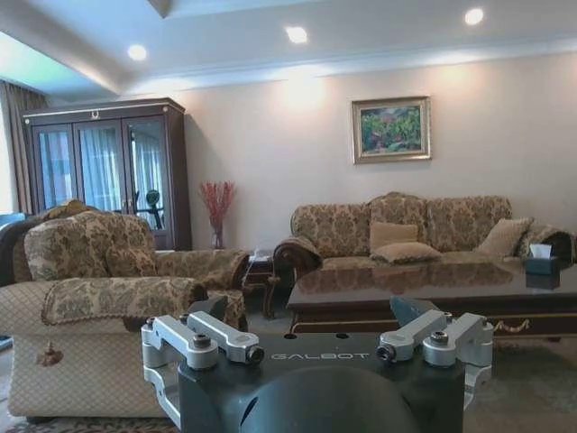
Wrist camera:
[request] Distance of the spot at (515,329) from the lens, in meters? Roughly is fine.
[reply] 1.6 meters
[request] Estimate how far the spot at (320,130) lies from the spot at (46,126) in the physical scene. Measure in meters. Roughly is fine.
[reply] 2.8 meters
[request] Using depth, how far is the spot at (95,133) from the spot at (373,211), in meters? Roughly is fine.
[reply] 2.9 meters
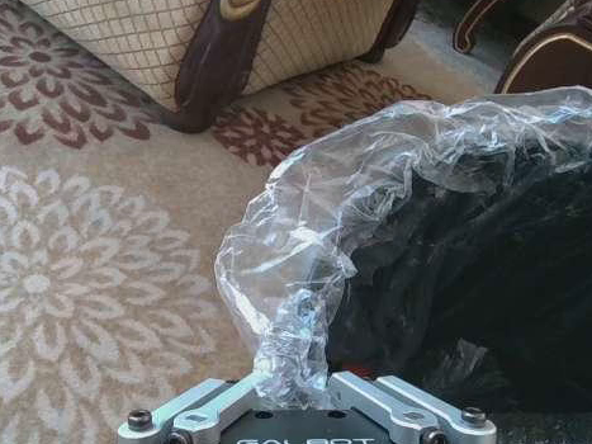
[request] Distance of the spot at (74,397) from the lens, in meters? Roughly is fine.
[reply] 0.5 meters
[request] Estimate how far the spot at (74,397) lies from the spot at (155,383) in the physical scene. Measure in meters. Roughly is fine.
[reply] 0.1 meters
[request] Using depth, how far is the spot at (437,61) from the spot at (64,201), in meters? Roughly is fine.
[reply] 1.5 meters
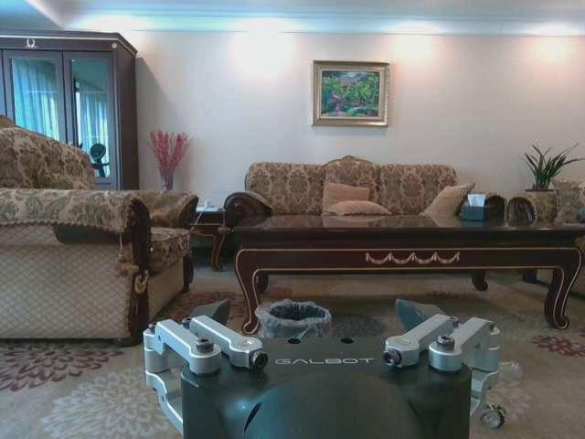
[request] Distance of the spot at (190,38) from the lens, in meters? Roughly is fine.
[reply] 3.6 meters
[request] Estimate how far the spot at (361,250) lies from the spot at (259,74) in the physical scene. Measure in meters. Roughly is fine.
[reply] 2.7 meters
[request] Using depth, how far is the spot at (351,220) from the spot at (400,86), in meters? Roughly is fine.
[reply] 2.3 meters
